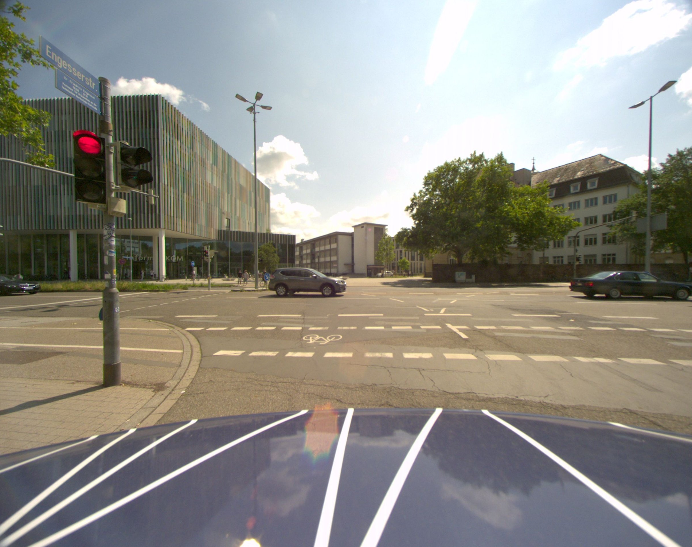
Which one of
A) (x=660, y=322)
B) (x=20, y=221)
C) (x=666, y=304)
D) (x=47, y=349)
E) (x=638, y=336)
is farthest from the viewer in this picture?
(x=20, y=221)

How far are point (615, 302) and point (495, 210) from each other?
18.7 metres

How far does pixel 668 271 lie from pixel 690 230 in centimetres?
528

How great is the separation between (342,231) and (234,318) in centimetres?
5770

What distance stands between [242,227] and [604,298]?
65.7 m

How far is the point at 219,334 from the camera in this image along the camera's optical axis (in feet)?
23.3

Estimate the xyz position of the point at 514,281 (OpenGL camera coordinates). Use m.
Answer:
(21.20, -0.97, -32.23)

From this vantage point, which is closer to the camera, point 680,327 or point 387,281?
point 680,327

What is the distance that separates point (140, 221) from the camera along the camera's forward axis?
133ft

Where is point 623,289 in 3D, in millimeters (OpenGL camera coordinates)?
(13578, -791, -12457)

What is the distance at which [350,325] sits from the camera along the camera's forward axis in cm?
819

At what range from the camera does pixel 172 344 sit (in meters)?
6.18

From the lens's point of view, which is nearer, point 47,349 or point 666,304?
point 47,349

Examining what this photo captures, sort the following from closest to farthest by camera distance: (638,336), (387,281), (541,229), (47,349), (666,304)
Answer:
(47,349) → (638,336) → (666,304) → (541,229) → (387,281)

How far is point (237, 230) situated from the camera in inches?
2217

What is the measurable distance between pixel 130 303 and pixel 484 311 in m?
17.8

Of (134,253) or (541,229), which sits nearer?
(541,229)

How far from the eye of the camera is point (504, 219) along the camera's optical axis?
88.8 ft

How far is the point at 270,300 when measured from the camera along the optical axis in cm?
1450

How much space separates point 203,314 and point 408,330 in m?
7.99

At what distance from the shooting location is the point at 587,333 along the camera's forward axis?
7052mm

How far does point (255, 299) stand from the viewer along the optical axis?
603 inches

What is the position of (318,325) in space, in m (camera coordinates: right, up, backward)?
(-0.84, -1.57, -7.89)
